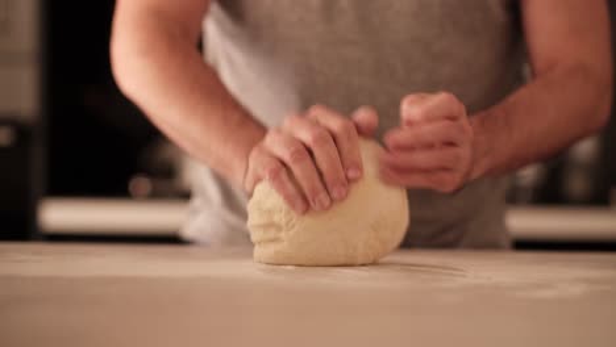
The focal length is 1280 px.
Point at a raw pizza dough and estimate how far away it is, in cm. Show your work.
Position in the image: (331, 226)
Endpoints: (252, 239), (407, 207)
Apparent span = √((407 - 252)² + (239 - 207)²) = 158 px
Real span ≈ 16.5 cm
Depth = focal length × real span / apparent span = 1280 × 16.5 / 158 = 133.7 cm
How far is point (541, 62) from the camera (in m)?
1.682
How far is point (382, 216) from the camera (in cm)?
134.2
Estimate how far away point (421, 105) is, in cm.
133.8
